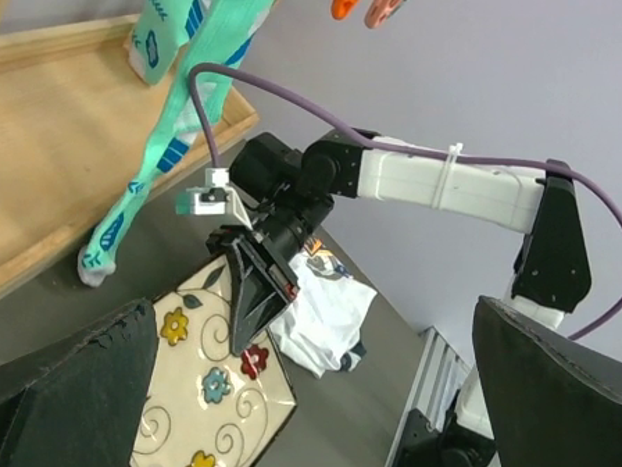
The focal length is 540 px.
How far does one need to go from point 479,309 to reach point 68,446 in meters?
0.10

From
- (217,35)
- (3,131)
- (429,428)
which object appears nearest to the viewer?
(217,35)

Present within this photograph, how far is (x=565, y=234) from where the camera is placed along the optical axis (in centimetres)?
50.2

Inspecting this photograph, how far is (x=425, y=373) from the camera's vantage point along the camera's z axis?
0.90m

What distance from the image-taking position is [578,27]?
2.380 feet

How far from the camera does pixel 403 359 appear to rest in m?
0.88

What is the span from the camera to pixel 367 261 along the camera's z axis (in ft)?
3.28

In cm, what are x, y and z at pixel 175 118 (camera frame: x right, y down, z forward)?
(-12.3, -10.4, 49.3)

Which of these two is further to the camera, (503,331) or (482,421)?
(482,421)

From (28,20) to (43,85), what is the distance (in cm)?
9.8

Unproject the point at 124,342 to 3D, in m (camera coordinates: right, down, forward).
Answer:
(-0.043, 0.025, 0.124)

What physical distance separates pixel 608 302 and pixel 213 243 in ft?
2.12

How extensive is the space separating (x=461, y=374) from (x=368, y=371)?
0.27 meters

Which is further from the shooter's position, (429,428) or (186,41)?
(429,428)

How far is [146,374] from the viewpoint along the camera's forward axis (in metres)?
0.14

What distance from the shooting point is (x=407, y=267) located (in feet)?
3.19

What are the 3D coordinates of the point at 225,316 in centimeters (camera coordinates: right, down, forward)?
(-8.9, 8.6, 56.3)

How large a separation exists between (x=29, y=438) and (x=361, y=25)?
2.733 feet

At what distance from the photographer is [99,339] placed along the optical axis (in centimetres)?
11.1

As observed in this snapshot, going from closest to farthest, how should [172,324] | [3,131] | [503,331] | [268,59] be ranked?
[503,331]
[172,324]
[3,131]
[268,59]

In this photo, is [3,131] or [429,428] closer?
[3,131]

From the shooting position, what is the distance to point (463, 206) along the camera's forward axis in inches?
21.18

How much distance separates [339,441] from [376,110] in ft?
1.65
